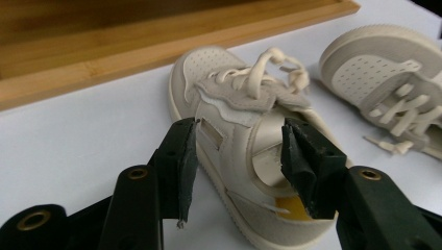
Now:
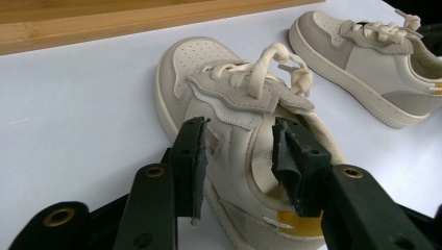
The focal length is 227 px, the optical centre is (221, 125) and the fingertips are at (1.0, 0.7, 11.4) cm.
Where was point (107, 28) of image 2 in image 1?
[153, 61]
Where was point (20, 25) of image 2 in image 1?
[82, 65]
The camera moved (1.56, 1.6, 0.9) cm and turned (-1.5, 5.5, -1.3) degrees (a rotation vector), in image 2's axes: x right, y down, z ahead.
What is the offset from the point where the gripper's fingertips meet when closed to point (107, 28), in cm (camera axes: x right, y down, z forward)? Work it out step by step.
In image 1: (153, 61)
Lens distortion: small
Corrected for the turn = (153, 61) rotated by (1.5, -5.5, 1.3) degrees = (129, 50)
Shift in x = 129 - 107 = 22 px
Pixels from centre = 129 - 221 = -92 px
Depth = (focal length × move right - pixels from centre × move ahead) / shift = (227 × 1.56 - (-92) × 0.9) / 22 = (354.12 - (-82.8)) / 22 = 436.92 / 22 = 19.9 cm
Right of the camera = (x - centre x) × depth / focal length = (107 - 221) × 19.9 / 227 = -10.0 cm
Down from the camera = (y - centre y) × depth / focal length = (28 - 125) × 19.9 / 227 = -8.5 cm
Offset = (right, down, depth) - fingertips = (-10.0, -8.5, 19.9) - (1.0, 0.7, 11.4) = (-11.0, -9.2, 8.5) cm
Between the fingers? no
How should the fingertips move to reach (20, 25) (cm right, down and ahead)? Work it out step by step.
In image 1: (82, 65)
Lens distortion: small
Corrected for the turn = (82, 65) rotated by (1.5, -5.5, 1.3) degrees = (50, 51)
Shift in x = 50 - 20 = 30 px
Pixels from centre = 50 - 221 = -171 px
Depth = (focal length × move right - pixels from centre × move ahead) / shift = (227 × 1.56 - (-171) × 0.9) / 30 = (354.12 - (-153.9)) / 30 = 508.02 / 30 = 16.9 cm
Right of the camera = (x - centre x) × depth / focal length = (20 - 221) × 16.9 / 227 = -15.0 cm
Down from the camera = (y - centre y) × depth / focal length = (25 - 125) × 16.9 / 227 = -7.4 cm
Offset = (right, down, depth) - fingertips = (-15.0, -7.4, 16.9) - (1.0, 0.7, 11.4) = (-16.0, -8.1, 5.5) cm
Between the fingers? no
